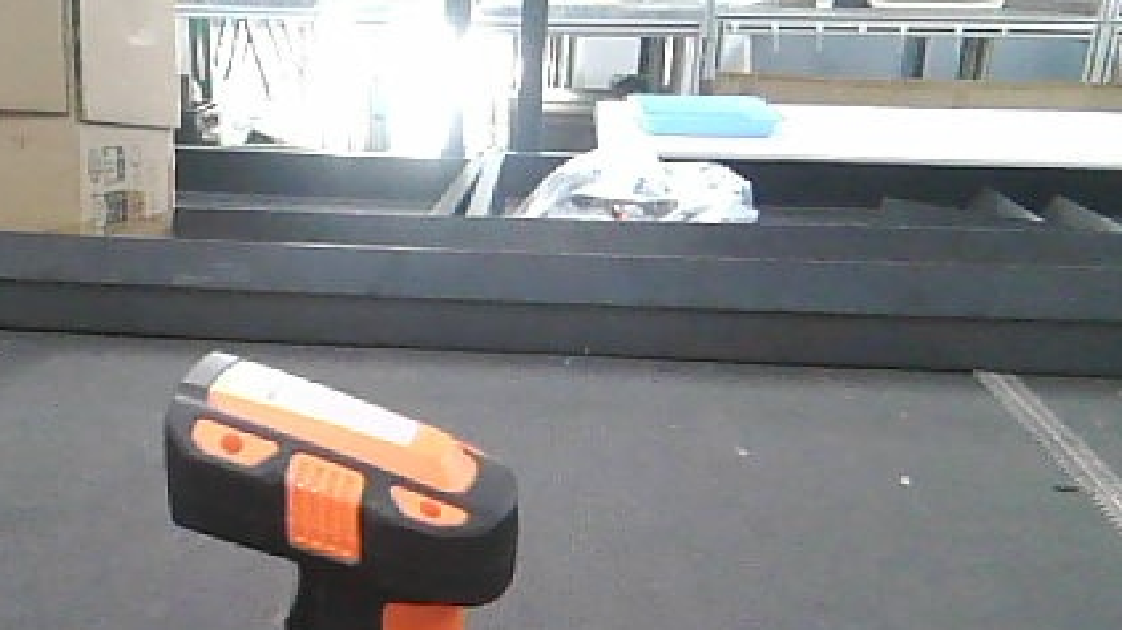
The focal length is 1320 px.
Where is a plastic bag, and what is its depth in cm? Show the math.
Position in the image: (607, 184)
Opposite edges: (544, 183), (751, 188)
Apparent size = sqrt((751 - 544)**2 + (188 - 183)**2) = 207 px
Actual size ~ 26.6 cm
Depth = focal length * actual size / apparent size = 1320 * 26.6 / 207 = 169.6 cm
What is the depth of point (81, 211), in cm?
103.9
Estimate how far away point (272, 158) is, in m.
1.890
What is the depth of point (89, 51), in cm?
101.0
